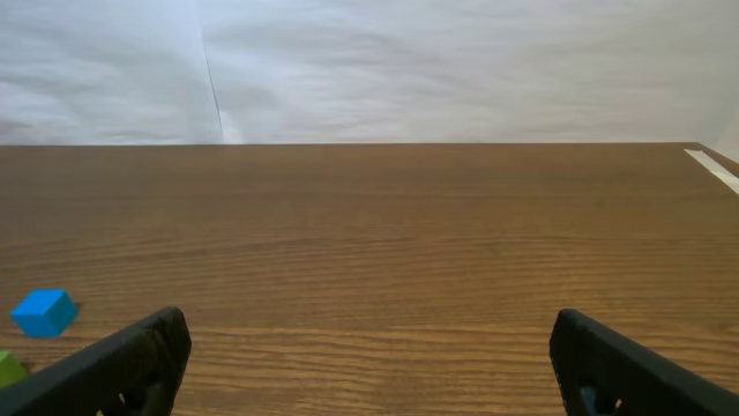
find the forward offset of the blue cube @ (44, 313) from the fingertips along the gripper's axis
Around 5.6 inches forward.
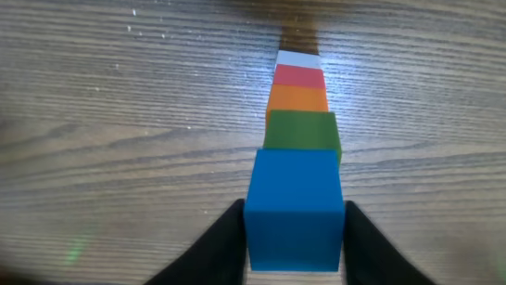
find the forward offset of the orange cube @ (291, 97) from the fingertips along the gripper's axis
Around 1.8 inches forward.
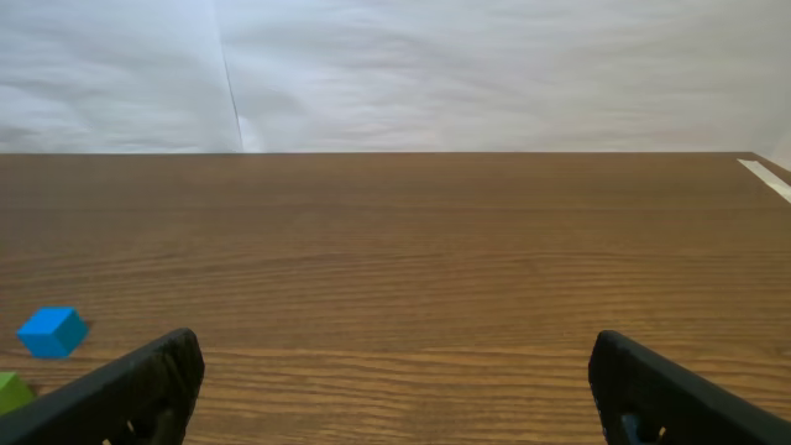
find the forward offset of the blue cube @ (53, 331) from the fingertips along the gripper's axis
Around 5.7 inches forward.
